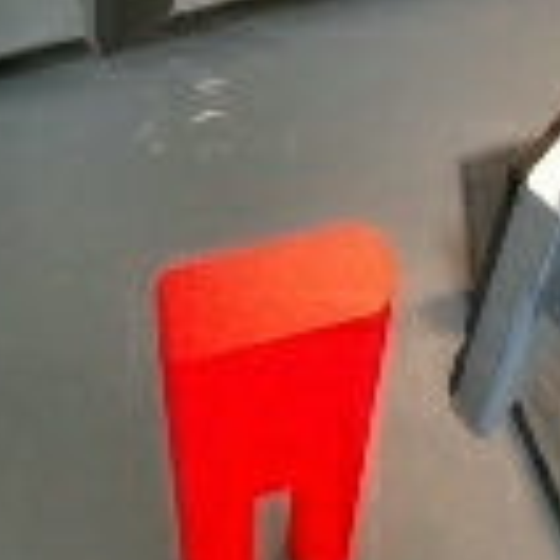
**Question:** If I'm looking through this camera, how far away is the spot at (x=18, y=493) in centimetres?
**Answer:** approximately 26.2 cm

**Question:** How far does the spot at (x=124, y=383) sit from the spot at (x=18, y=493) in centimetres?
**Answer:** approximately 4.6 cm

**Question:** The spot at (x=145, y=13) is how far from the camera in centimetres?
**Answer:** approximately 15.5 cm

**Question:** distance from camera to the spot at (x=557, y=108) in centimetres?
**Answer:** approximately 36.1 cm

**Question:** What depth does the camera see the spot at (x=530, y=293) at in centimetres?
**Answer:** approximately 11.2 cm

**Question:** how far away is the spot at (x=13, y=520) from the spot at (x=351, y=235)
Give it in centimetres.
**Answer:** approximately 14.0 cm

